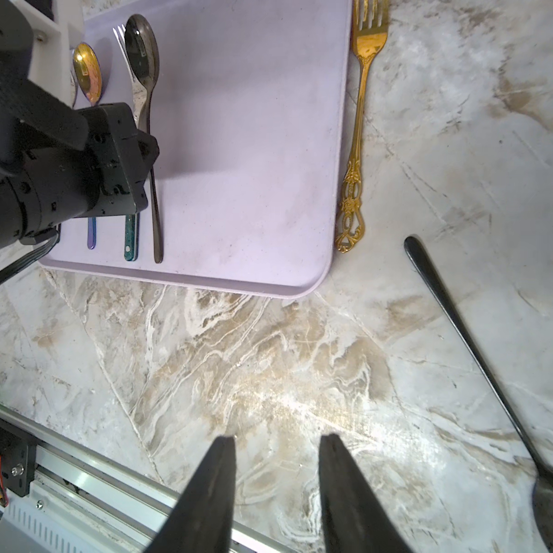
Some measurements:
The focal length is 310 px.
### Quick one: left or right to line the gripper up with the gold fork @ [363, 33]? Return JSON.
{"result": "right"}

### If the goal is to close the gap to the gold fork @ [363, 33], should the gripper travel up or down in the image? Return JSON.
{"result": "up"}

